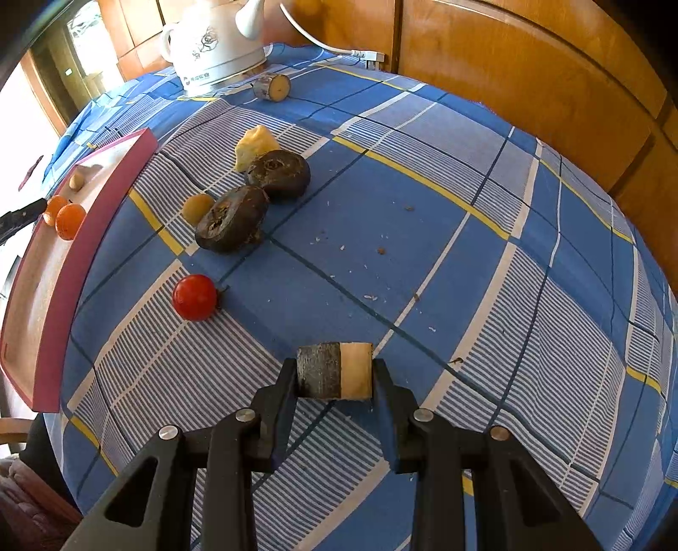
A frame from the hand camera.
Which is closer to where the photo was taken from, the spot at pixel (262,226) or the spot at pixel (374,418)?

spot at pixel (374,418)

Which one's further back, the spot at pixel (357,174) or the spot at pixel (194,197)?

spot at pixel (357,174)

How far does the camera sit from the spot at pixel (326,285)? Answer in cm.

14.5

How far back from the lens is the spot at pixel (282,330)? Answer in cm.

13.6

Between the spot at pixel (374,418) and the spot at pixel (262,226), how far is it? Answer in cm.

13.2

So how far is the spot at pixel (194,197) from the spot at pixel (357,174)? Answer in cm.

11.8

